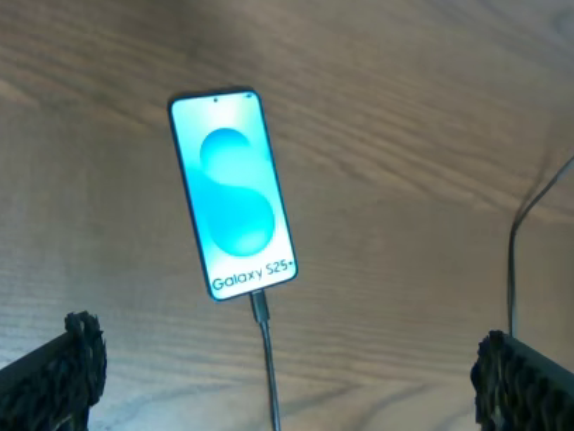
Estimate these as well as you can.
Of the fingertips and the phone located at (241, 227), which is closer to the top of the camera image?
the phone located at (241, 227)
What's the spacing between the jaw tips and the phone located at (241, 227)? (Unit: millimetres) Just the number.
263
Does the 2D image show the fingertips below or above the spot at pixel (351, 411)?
above
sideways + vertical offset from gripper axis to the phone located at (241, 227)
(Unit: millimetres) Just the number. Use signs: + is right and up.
-38, -105
